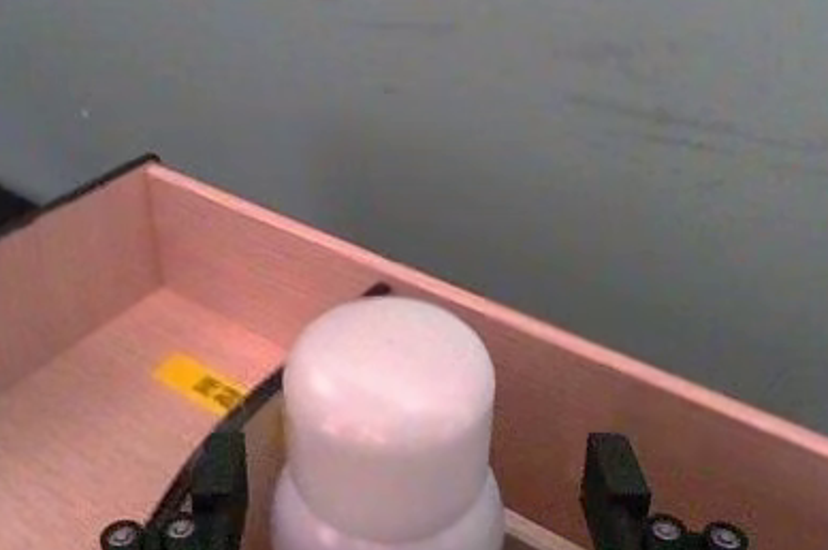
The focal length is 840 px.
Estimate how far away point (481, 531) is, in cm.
14.8
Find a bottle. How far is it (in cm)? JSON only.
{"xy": [389, 519], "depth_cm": 13.6}
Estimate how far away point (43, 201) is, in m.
0.544
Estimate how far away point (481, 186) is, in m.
0.340
